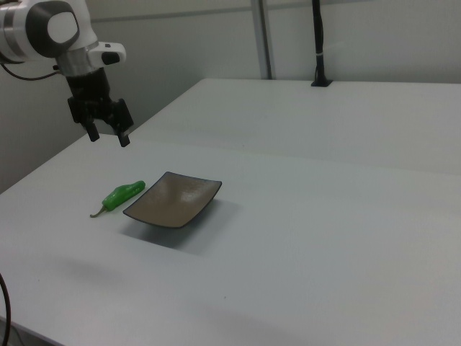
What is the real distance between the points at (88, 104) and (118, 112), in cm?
8.2
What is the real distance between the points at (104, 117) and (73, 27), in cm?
19.6
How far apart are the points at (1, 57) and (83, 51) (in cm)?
13.7
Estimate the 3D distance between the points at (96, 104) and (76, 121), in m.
0.092
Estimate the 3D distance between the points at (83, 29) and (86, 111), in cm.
17.3
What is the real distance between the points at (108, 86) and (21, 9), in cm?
22.2
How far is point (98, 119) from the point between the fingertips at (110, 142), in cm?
6.4
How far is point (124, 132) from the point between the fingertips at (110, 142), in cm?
6.6
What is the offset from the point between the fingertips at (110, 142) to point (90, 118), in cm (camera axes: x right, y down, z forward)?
-3.8, -5.0, -2.0
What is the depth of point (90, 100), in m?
0.864
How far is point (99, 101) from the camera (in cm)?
88.0
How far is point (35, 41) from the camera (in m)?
0.702
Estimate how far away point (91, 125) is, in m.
0.961
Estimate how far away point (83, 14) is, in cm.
79.6
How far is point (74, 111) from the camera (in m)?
0.940
